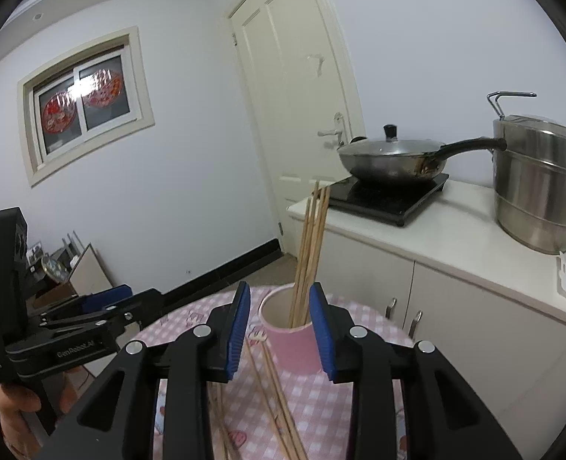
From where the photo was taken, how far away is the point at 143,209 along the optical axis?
4.392ft

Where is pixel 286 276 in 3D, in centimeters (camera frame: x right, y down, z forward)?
(2.9, 33.5, 165.5)

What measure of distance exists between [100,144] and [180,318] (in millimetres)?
1371

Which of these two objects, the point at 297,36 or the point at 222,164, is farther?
the point at 222,164

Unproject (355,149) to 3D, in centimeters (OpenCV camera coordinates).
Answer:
(18.5, -20.6, 54.6)

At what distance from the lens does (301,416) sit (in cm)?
21.3

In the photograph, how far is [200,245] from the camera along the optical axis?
1633mm

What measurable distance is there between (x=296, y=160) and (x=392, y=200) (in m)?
0.951

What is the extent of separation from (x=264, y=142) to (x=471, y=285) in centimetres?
151.9

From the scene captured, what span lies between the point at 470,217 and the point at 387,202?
0.216 meters

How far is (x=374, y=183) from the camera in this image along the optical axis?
545mm

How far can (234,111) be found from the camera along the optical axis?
1.500 meters

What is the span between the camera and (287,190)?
156.3 centimetres

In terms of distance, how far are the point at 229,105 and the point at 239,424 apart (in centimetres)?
174.0

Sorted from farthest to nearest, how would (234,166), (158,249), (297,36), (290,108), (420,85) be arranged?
1. (234,166)
2. (158,249)
3. (290,108)
4. (297,36)
5. (420,85)

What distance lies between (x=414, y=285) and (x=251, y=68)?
154.7 centimetres

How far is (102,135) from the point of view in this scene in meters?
1.052

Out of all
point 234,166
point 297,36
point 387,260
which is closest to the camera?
point 387,260

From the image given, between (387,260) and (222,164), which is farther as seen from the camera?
(222,164)

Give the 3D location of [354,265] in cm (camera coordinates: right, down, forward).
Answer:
(16.4, 8.2, 50.6)

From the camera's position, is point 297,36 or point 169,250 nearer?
point 297,36

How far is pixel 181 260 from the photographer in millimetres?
1573

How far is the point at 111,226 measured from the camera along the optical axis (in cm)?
123.0
